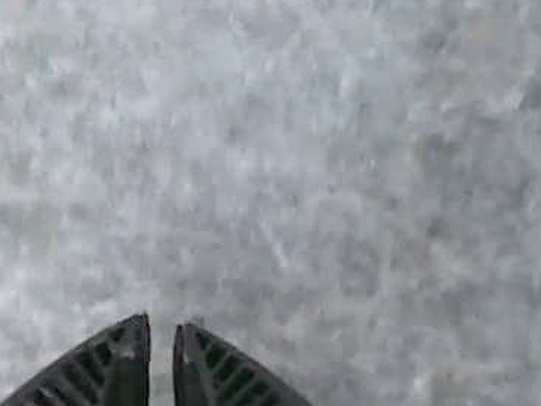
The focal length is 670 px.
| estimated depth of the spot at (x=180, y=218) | 14.3 cm |
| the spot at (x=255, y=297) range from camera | 14.1 cm |
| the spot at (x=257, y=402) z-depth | 10.5 cm |
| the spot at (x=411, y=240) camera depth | 14.6 cm |
